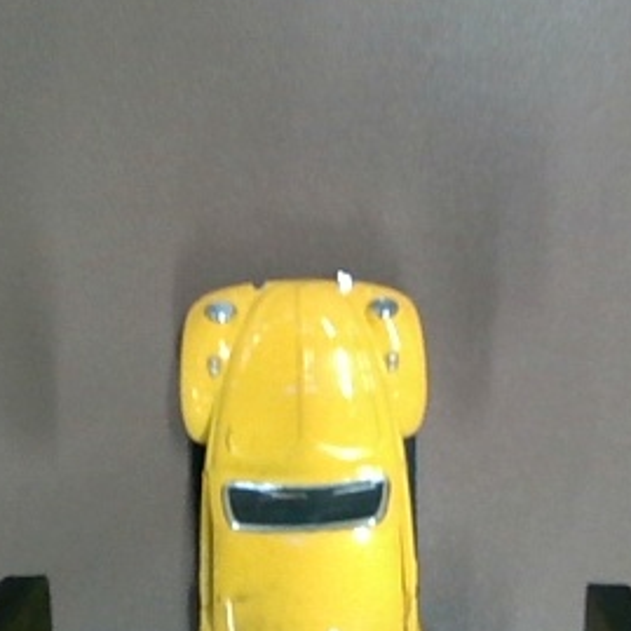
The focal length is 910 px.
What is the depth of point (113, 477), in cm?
18.6
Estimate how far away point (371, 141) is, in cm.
18.5
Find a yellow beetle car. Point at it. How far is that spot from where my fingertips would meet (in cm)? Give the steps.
Where the fingertips would meet: at (326, 601), depth ≈ 16.4 cm
Yellow beetle car: at (303, 371), depth ≈ 15.8 cm
Forward = object depth − fingertip depth = 15.8 − 16.4 = -0.6 cm
Right of the fingertips ≈ -0.3 cm
Down from the fingertips ≈ -4.2 cm
Distance = √(forward² + right² + down²) = √((-0.6)² + (-0.3)² + (-4.2)²) = 4.3 cm
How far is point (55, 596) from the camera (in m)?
0.19
